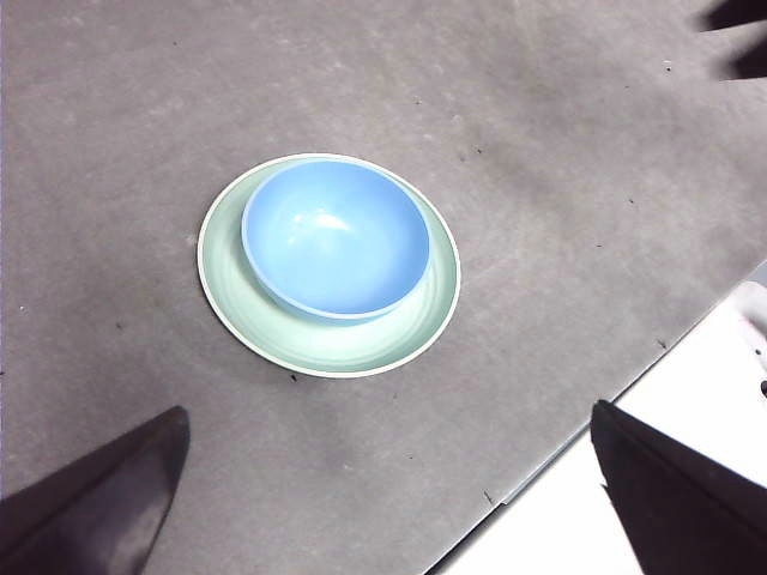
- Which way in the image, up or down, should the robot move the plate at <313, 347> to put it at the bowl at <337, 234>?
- Up
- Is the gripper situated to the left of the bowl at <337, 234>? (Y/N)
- N
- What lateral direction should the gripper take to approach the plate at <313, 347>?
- Left
